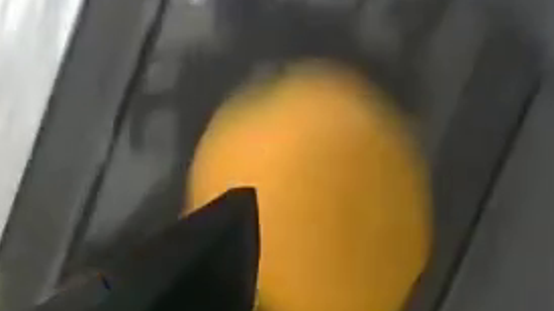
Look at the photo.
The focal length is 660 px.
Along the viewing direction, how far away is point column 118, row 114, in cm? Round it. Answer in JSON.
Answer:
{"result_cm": 21}
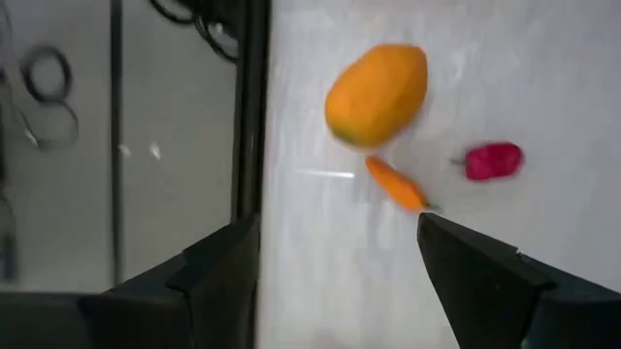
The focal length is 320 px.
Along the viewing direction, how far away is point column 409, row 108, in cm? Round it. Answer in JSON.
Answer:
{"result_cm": 19}
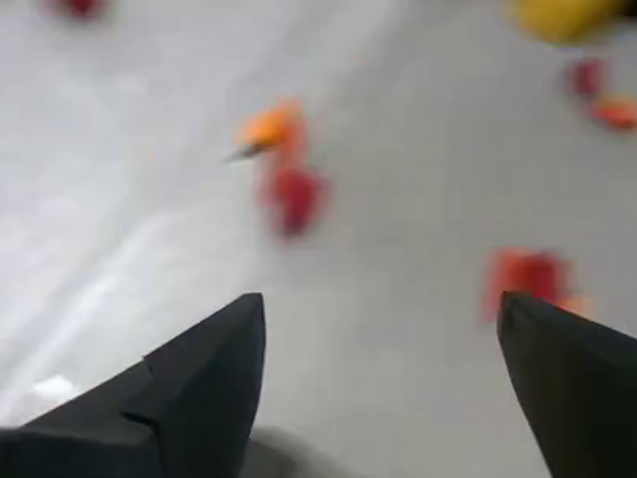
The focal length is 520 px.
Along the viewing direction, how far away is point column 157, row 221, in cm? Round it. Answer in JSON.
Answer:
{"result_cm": 29}
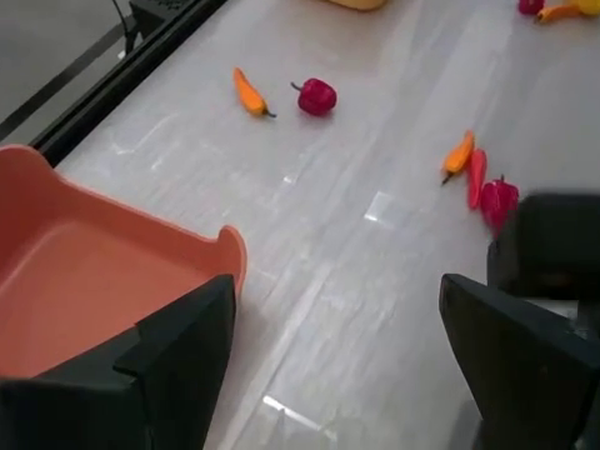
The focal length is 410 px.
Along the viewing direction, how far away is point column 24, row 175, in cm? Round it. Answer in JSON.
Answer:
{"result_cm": 29}
